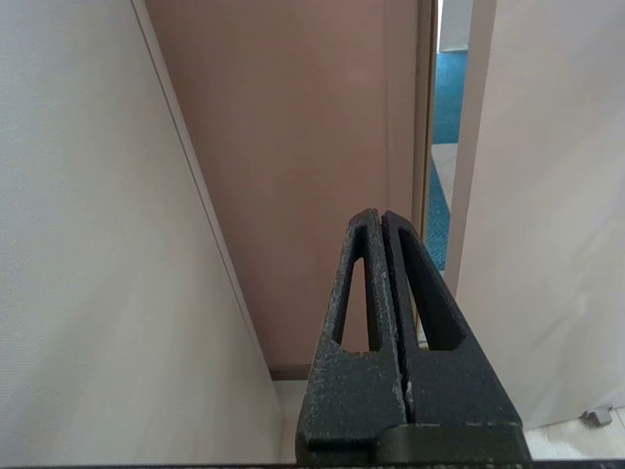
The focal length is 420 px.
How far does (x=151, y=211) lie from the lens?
477 mm

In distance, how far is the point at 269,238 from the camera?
2.399 feet

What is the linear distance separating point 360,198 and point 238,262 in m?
0.249

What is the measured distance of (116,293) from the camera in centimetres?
39.8

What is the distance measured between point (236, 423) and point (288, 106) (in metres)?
0.471

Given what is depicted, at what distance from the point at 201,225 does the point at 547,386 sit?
640 millimetres

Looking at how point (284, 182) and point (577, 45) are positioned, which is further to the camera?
point (284, 182)

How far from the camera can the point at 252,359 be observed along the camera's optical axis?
0.776 metres

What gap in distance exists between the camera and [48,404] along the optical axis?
305 mm

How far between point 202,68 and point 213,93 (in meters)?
0.033

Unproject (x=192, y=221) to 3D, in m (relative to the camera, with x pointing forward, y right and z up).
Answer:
(0.585, -0.161, 0.018)

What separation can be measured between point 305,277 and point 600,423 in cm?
62.2

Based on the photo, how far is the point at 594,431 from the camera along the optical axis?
0.769 meters

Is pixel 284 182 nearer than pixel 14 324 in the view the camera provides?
No

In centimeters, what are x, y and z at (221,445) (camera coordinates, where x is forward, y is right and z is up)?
(58.8, -12.5, -28.7)

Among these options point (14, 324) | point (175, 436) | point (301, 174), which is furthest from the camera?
point (301, 174)

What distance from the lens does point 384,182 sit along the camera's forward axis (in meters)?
0.646

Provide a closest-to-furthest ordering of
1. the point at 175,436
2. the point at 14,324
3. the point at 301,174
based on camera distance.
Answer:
1. the point at 14,324
2. the point at 175,436
3. the point at 301,174

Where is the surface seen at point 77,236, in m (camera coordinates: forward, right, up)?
(0.354, -0.188, -0.001)

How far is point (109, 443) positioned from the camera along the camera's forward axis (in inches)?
14.29

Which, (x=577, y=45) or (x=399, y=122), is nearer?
(x=577, y=45)

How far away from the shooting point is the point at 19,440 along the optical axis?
279mm

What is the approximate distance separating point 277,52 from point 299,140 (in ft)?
0.399
